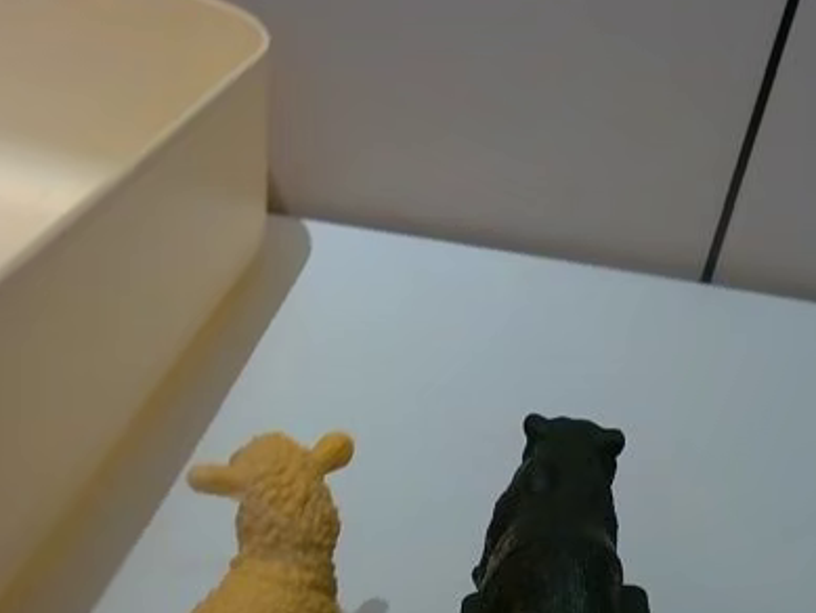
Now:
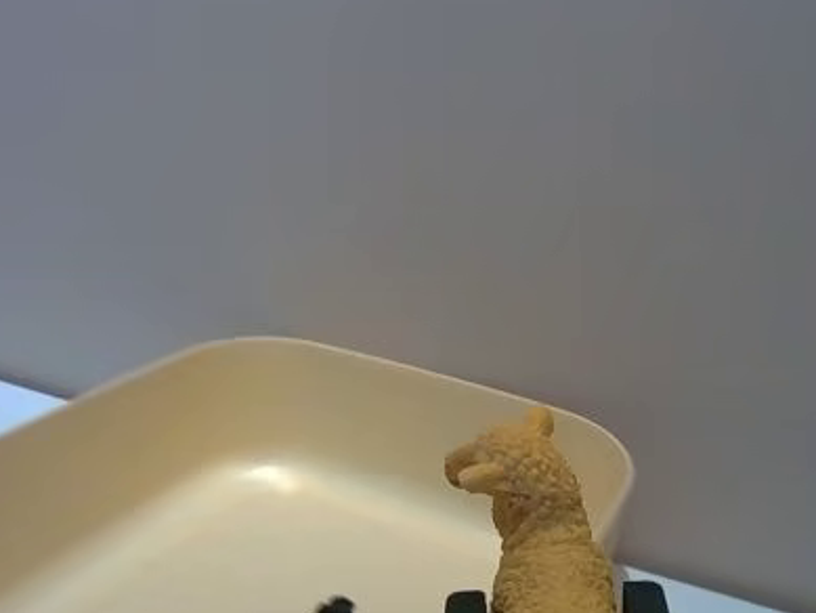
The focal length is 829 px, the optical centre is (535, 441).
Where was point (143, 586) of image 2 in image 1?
out of view
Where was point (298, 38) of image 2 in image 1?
out of view
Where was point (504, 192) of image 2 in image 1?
out of view
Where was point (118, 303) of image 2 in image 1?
out of view
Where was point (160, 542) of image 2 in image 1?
out of view
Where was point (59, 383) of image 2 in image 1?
out of view
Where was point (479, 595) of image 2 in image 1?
moved
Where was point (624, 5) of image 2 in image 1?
out of view
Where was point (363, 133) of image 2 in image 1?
out of view
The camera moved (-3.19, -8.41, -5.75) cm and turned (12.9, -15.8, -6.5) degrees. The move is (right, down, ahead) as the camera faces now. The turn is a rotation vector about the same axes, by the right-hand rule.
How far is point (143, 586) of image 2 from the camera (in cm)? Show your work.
Same point in image 1: out of view, so can't triangulate
Estimated depth ≈ 38.5 cm
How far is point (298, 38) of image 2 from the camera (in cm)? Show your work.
Same point in image 1: out of view, so can't triangulate
Estimated depth ≈ 35.5 cm
